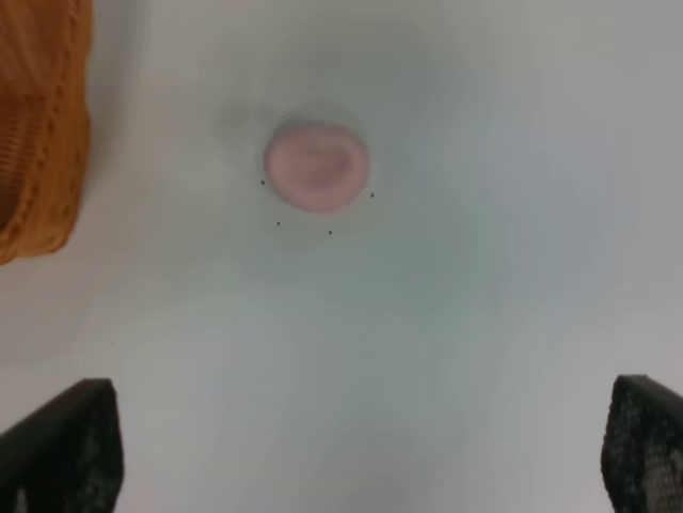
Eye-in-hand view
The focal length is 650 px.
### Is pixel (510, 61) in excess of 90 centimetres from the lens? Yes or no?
no

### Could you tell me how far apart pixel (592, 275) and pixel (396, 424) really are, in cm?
Roughly 15.9 centimetres in a straight line.

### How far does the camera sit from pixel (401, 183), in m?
Around 0.443 metres.

